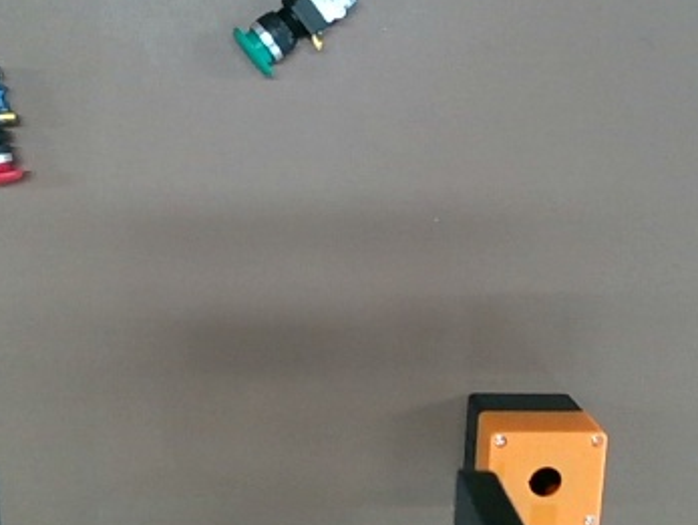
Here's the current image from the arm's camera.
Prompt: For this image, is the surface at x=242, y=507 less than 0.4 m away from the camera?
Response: no

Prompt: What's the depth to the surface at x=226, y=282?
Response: 0.55 m

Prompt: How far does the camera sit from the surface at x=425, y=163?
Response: 0.54 m

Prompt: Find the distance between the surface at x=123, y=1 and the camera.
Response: 0.49 m

